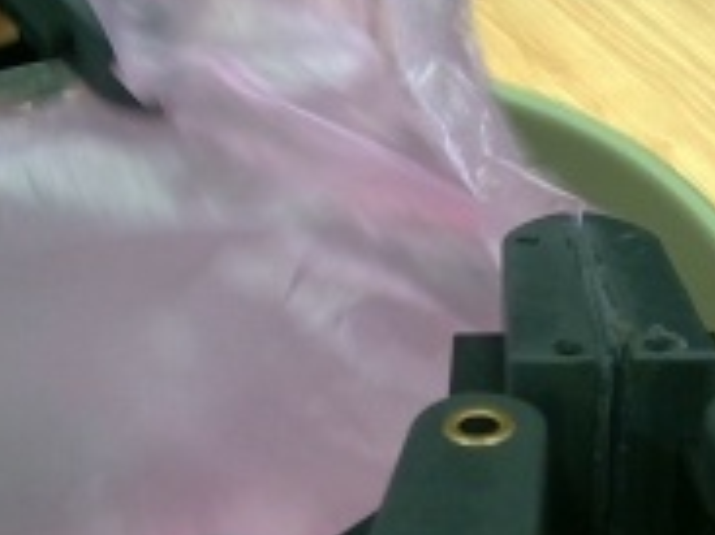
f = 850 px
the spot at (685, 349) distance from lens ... 76 millimeters
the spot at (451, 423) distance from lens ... 71 millimeters
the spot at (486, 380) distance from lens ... 87 millimeters
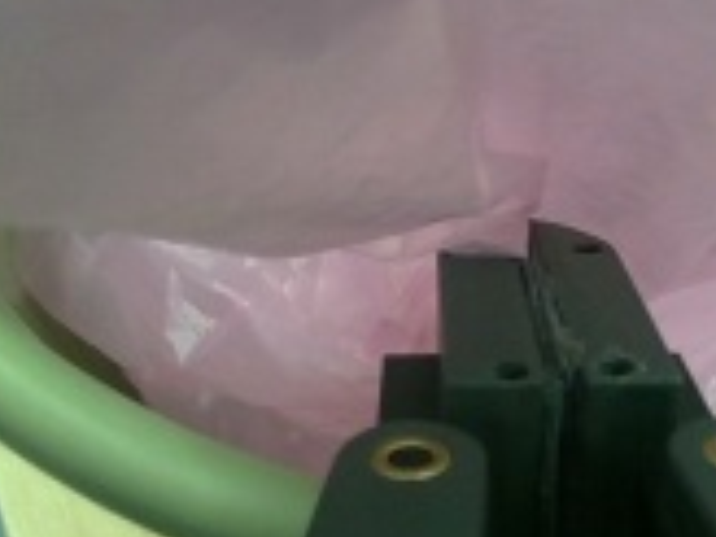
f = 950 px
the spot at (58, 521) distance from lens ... 286 millimeters
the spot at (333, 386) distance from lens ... 132 millimeters
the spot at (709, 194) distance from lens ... 141 millimeters
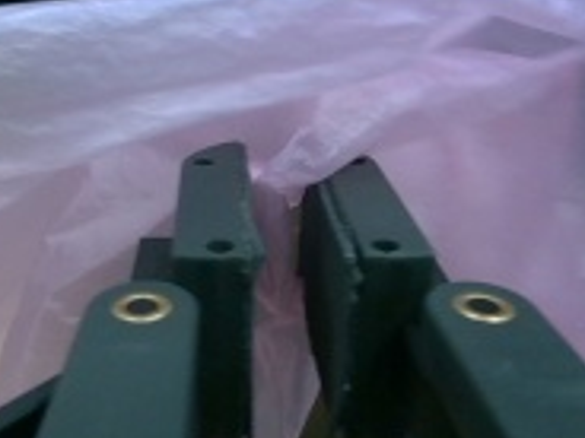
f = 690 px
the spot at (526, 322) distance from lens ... 75 millimeters
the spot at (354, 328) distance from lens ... 84 millimeters
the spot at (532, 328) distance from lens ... 74 millimeters
